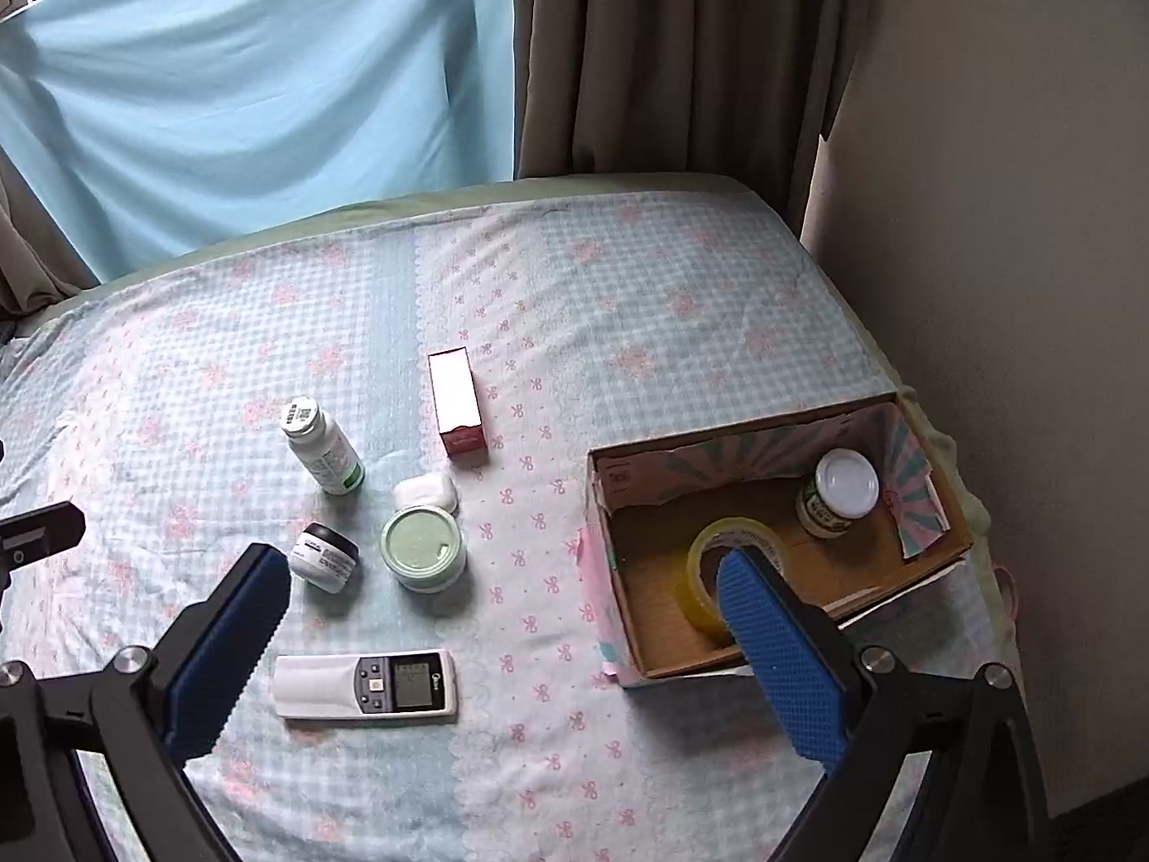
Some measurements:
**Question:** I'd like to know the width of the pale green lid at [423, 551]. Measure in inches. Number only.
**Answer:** 2.7

